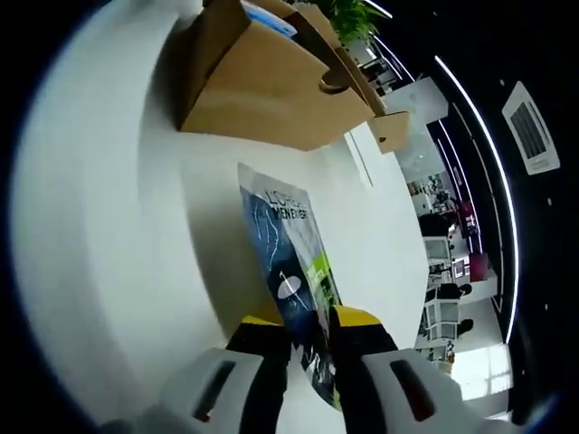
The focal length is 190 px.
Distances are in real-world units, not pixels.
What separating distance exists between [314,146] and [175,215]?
0.166m

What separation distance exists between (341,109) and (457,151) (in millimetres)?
5507

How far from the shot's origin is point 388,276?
313 millimetres

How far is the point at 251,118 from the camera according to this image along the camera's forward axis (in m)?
0.125

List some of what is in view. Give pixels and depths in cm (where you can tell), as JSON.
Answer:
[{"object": "flat dark-blue pouch", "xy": [285, 253]}, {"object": "white table", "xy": [109, 226]}, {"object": "box", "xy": [262, 86], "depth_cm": 9.4}, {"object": "potted plant", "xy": [348, 18]}]

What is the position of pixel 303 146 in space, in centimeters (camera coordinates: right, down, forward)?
(0.2, -8.2, 20.2)

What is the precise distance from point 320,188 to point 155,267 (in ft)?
0.604

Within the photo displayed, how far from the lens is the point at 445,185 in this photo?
12.771 ft

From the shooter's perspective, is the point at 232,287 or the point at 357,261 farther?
the point at 357,261

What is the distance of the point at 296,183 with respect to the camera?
0.188 metres

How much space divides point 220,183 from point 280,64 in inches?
3.50

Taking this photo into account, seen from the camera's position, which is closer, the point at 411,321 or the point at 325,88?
the point at 325,88

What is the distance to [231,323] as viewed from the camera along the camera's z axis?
101 mm

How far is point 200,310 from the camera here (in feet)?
0.295

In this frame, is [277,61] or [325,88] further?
[325,88]

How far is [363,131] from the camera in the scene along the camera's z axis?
469mm

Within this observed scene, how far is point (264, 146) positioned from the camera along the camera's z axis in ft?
0.554

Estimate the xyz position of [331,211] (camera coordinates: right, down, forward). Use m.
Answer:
(0.035, -0.011, 0.223)
